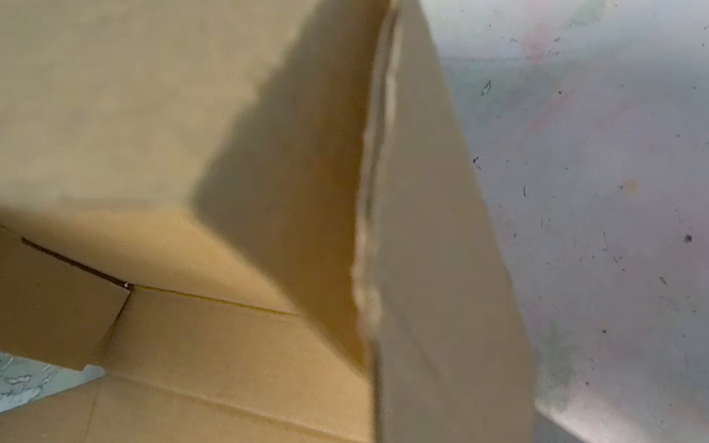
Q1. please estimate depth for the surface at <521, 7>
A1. ~25.1cm

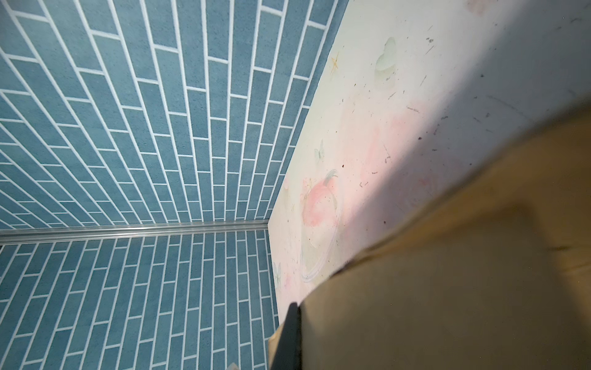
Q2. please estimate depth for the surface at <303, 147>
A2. ~50.1cm

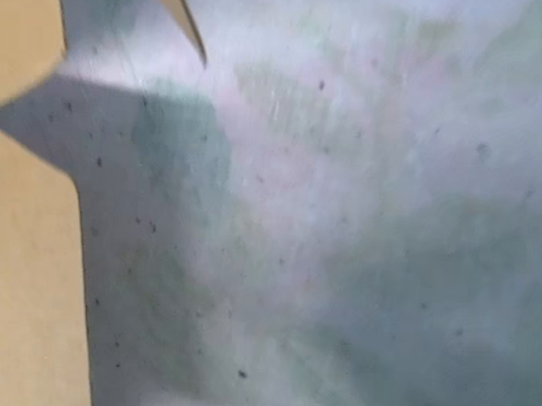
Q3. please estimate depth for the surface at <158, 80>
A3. ~16.9cm

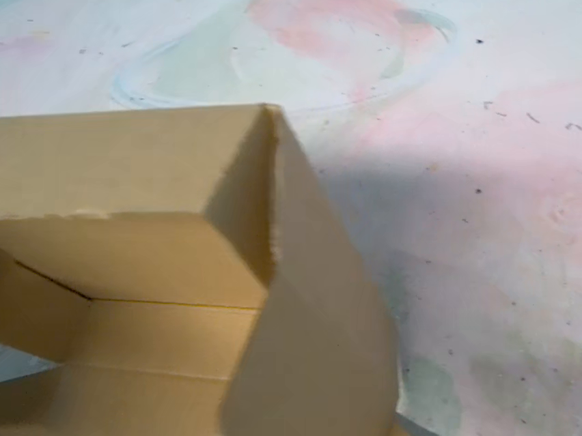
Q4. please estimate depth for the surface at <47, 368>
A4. ~30.9cm

